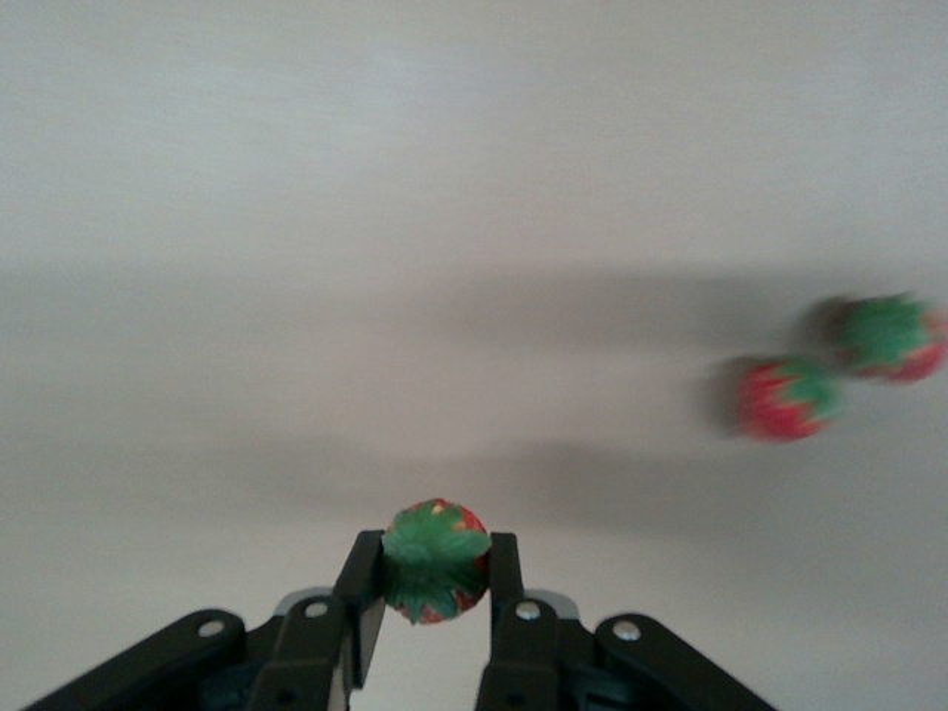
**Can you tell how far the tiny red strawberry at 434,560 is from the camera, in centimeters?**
13.7 centimeters.

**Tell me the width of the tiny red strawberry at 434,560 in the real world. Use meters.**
Just about 0.026 meters.

